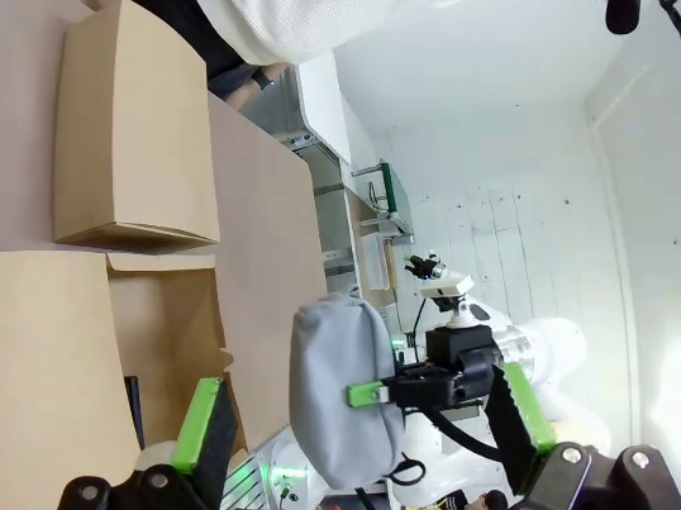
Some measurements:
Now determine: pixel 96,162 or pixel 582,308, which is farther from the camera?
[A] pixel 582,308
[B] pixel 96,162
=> [A] pixel 582,308
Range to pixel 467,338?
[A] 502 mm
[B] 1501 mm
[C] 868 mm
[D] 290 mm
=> [A] 502 mm
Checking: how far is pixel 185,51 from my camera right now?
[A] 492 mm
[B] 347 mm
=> [A] 492 mm
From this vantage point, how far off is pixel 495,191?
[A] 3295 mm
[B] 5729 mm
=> [A] 3295 mm
